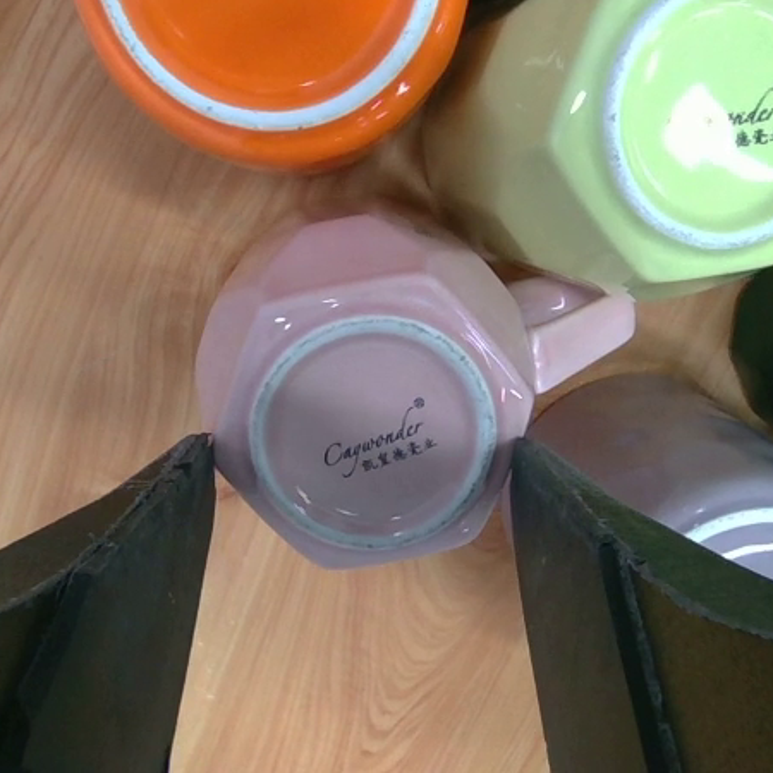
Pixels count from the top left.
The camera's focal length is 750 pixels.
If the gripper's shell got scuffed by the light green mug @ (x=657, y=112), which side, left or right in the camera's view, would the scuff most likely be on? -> Right.
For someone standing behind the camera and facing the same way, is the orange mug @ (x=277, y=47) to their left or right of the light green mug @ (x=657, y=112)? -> Left.
